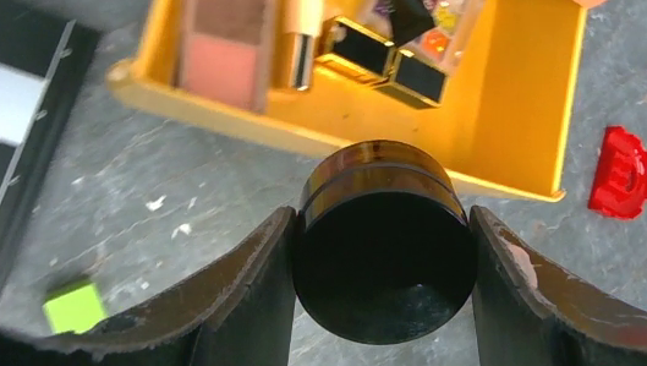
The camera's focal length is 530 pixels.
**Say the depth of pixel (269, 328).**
About 10 centimeters.

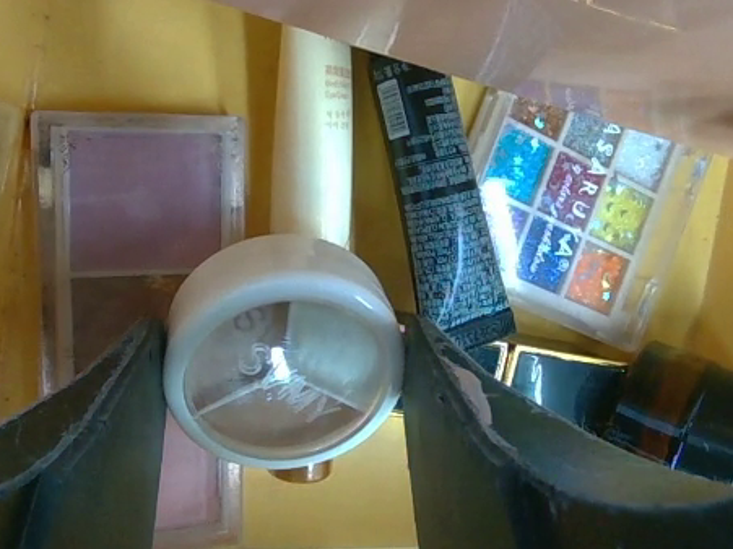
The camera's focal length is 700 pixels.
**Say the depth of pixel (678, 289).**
About 23 centimeters.

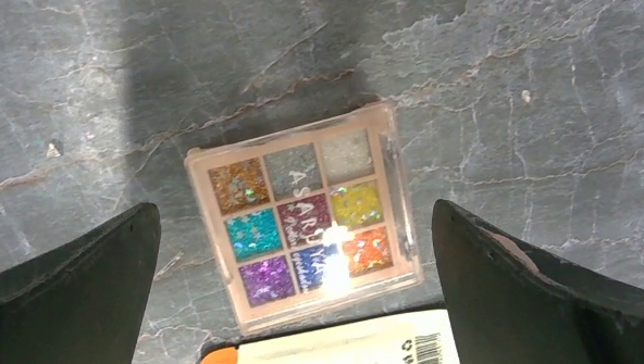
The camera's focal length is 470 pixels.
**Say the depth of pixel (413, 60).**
About 16 centimeters.

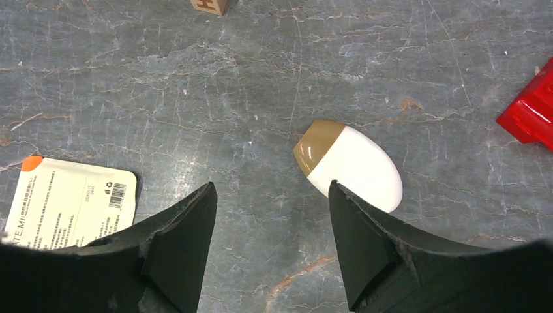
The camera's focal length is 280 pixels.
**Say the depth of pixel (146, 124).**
About 27 centimeters.

